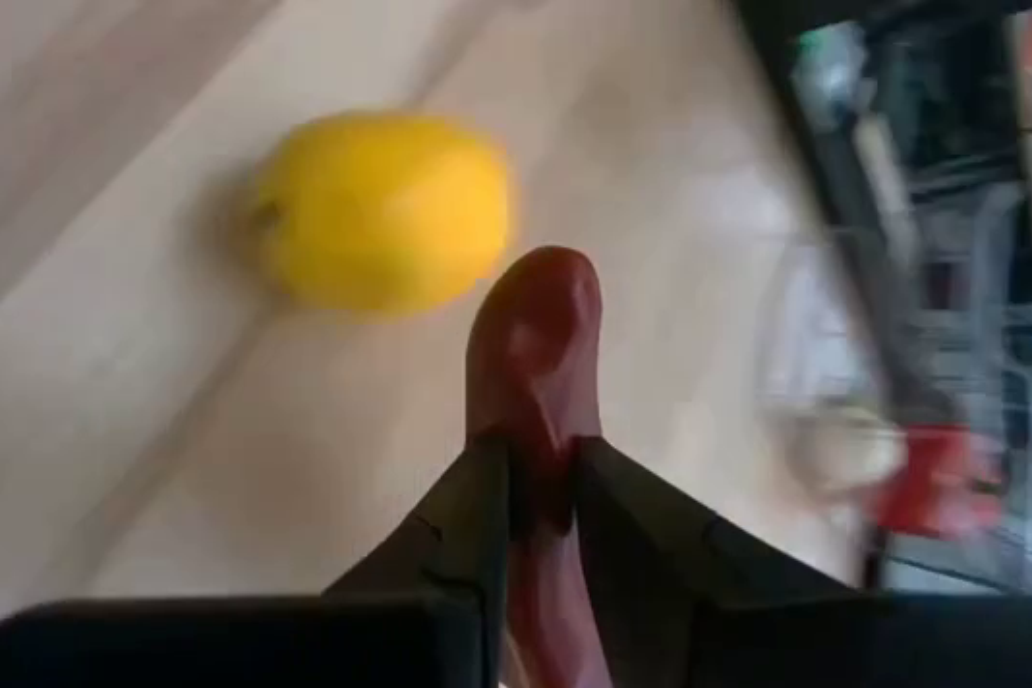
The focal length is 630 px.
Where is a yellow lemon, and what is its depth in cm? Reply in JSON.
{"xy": [383, 211], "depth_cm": 12.9}
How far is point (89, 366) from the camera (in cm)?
13.0
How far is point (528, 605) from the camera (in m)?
0.10
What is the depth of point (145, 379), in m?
0.14
